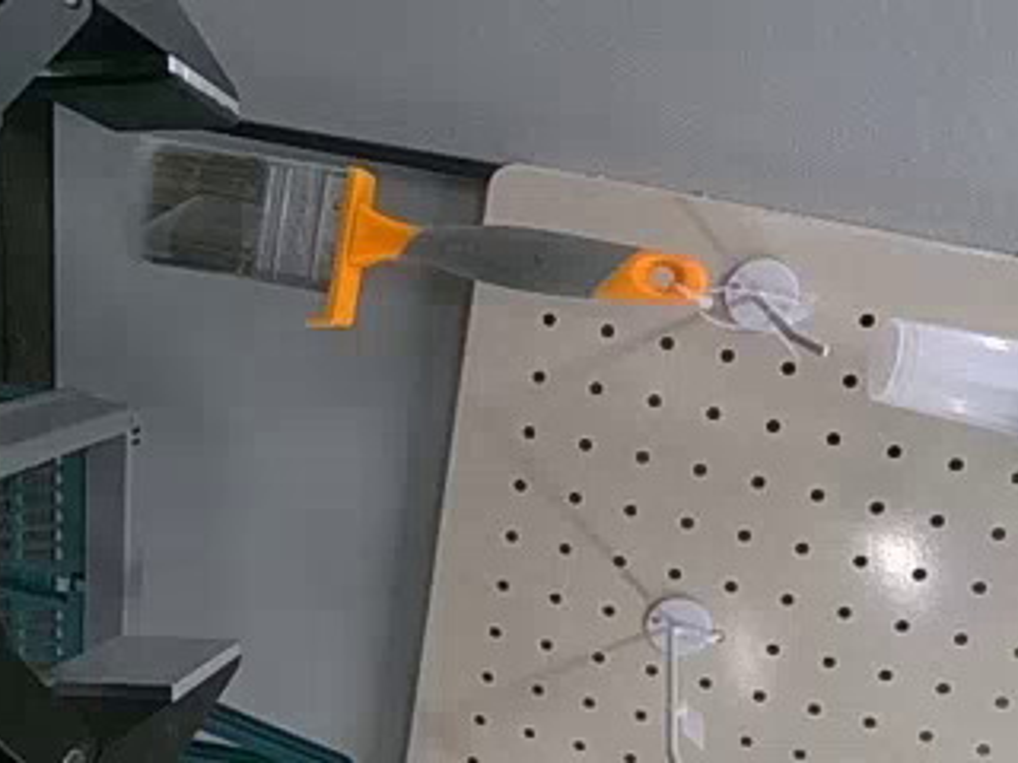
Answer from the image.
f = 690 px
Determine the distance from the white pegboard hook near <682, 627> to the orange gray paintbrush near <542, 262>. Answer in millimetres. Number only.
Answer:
206
